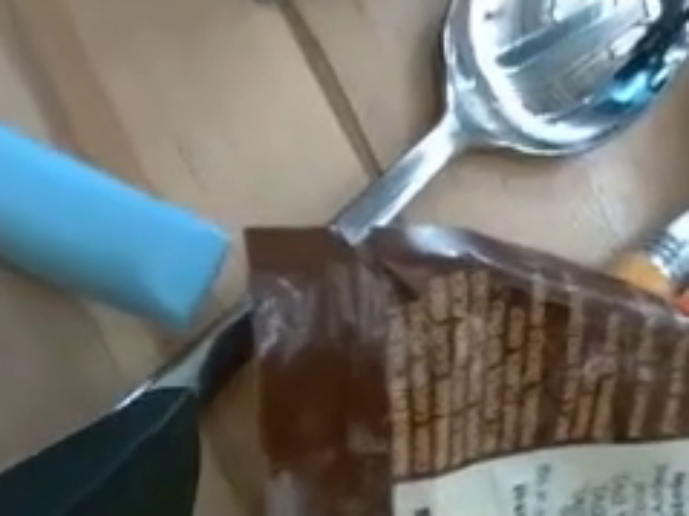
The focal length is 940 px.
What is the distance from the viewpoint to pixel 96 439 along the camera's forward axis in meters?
0.09

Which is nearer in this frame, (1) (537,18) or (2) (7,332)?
(2) (7,332)

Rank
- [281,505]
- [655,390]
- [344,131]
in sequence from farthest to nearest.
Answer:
[344,131] → [655,390] → [281,505]

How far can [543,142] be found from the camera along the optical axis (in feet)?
0.54

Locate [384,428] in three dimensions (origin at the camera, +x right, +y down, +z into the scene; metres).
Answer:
(0.005, 0.022, 0.122)

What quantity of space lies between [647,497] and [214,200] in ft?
0.26

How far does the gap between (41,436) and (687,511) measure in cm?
9.4

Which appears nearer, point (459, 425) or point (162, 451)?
point (162, 451)

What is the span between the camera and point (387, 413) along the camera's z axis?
0.399 ft

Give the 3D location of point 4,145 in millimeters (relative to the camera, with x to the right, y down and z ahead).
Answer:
(-43, -14, 126)

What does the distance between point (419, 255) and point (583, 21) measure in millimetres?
67

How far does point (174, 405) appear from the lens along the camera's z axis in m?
0.10

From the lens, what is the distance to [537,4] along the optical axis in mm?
163

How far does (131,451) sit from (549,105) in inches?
3.99

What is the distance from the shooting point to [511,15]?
0.529ft

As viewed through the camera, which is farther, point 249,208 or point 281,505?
point 249,208

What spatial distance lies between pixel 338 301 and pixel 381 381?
12mm

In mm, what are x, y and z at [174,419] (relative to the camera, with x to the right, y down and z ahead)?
(-17, 17, 99)

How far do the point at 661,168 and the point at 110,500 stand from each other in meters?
0.14

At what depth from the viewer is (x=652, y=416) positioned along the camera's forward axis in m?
0.14

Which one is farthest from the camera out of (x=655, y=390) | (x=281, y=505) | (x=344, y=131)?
(x=344, y=131)

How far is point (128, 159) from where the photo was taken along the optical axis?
0.14 meters

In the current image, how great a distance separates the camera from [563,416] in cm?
13.4
